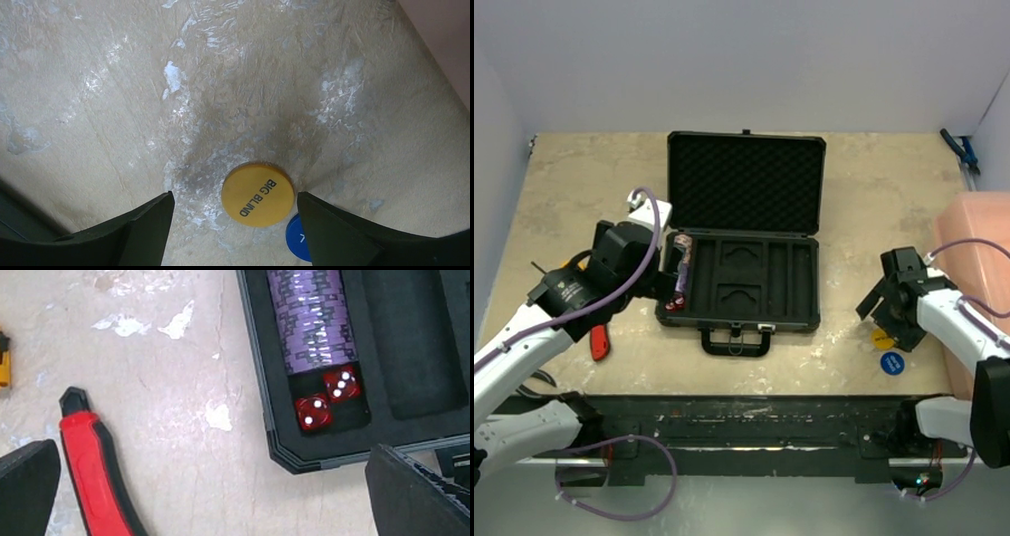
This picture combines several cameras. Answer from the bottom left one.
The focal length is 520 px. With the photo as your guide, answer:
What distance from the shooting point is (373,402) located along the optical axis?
11.27 inches

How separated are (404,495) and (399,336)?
0.671ft

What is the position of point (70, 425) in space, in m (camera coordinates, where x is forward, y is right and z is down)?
(0.357, -0.112, 0.015)

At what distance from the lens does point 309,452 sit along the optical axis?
29.4 centimetres

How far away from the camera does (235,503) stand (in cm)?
35.5

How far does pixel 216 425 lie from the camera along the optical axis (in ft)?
1.17

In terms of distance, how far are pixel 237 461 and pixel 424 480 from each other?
0.25 metres

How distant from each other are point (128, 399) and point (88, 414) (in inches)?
1.15

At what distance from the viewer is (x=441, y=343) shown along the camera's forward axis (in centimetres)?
29.8

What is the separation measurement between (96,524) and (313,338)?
190 mm

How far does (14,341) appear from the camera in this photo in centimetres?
37.8

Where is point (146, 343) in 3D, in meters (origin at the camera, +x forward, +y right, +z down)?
(0.362, -0.061, -0.042)

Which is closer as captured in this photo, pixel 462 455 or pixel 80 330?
pixel 462 455

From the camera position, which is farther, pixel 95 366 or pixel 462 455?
pixel 95 366

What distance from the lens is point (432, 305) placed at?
29.9 cm

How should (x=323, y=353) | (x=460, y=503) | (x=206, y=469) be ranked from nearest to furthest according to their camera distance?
(x=460, y=503)
(x=323, y=353)
(x=206, y=469)

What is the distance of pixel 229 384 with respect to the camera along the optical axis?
35.3cm

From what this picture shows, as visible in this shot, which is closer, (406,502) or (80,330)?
(406,502)

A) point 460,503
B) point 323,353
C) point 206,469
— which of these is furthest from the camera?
point 206,469

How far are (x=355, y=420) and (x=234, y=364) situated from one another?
9.2 centimetres

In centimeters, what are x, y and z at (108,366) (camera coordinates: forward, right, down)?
(36.7, -8.9, -2.6)

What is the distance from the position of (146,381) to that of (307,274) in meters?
0.14

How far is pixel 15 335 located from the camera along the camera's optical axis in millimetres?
378
